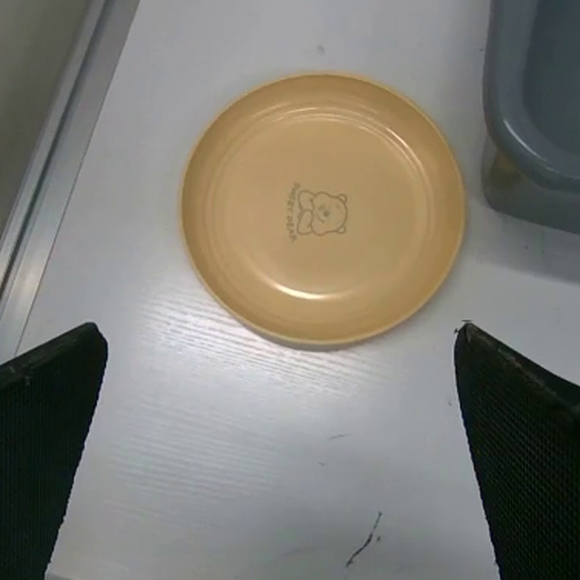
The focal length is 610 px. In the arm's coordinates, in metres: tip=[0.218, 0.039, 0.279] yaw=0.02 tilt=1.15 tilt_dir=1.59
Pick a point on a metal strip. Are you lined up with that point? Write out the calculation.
Metal strip: pixel (25, 250)
Spot straight below the gripper: (294, 393)
Error right in the image ≈ -0.198 m
Error up in the image ≈ 0.101 m
Image right, in the arm's axes = (cos(yaw), sin(yaw)) = (cos(0.02), sin(0.02)) = (1.000, 0.020)
Image up, in the arm's axes = (-sin(yaw), cos(yaw)) = (-0.020, 1.000)
Move = error right × image right + error up × image up = -0.198 × (1.000, 0.020) + 0.101 × (-0.020, 1.000) = (-0.200, 0.097) m
Goal = tip + move = (0.218, 0.039) + (-0.200, 0.097) = (0.018, 0.136) m
Distance to move = √((-0.200)² + 0.097²) = 0.222 m
Lined up (within 0.02 m)? 0.222 ≥ 0.02, so no
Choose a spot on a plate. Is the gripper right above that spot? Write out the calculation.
Plate: pixel (322, 196)
Spot straight below the gripper: (294, 393)
Error right in the image ≈ 0.019 m
Error up in the image ≈ 0.139 m
Image right, in the arm's axes = (cos(yaw), sin(yaw)) = (cos(0.02), sin(0.02)) = (1.000, 0.020)
Image up, in the arm's axes = (-sin(yaw), cos(yaw)) = (-0.020, 1.000)
Move = error right × image right + error up × image up = 0.019 × (1.000, 0.020) + 0.139 × (-0.020, 1.000) = (0.016, 0.139) m
Goal = tip + move = (0.218, 0.039) + (0.016, 0.139) = (0.234, 0.178) m
Distance to move = √(0.016² + 0.139²) = 0.140 m
Lined up (within 0.02 m)? 0.140 ≥ 0.02, so no
